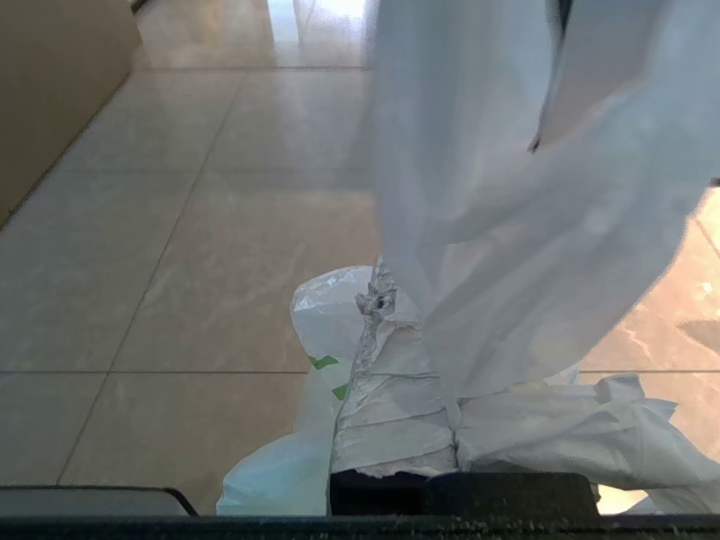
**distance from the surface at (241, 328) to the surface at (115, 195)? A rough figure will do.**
57 cm.

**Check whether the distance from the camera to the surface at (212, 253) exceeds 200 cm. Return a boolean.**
False

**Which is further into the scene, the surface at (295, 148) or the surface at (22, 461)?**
The surface at (295, 148).

